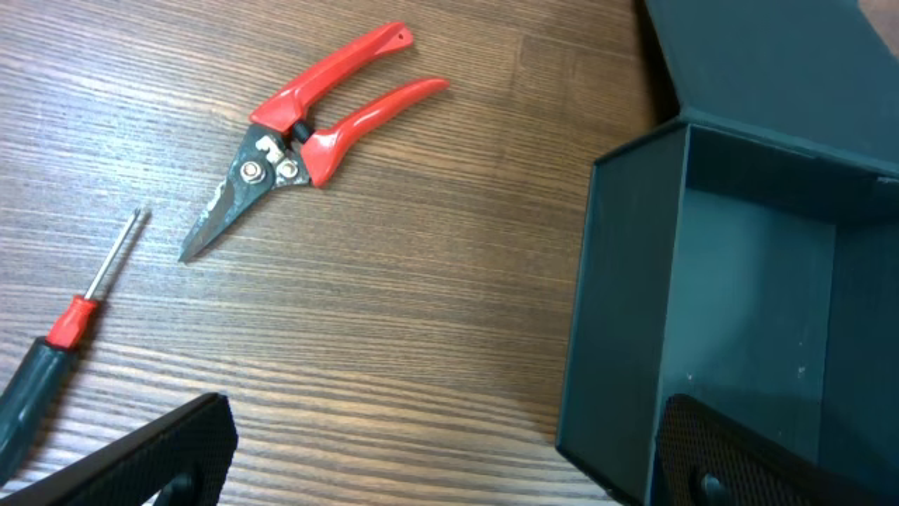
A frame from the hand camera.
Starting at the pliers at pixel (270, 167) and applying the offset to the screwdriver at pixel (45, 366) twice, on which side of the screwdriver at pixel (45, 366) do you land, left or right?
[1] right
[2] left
[2]
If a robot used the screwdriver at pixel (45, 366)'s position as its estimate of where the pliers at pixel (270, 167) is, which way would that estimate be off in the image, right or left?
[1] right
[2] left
[2]
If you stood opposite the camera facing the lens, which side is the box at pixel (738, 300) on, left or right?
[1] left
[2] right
[1]
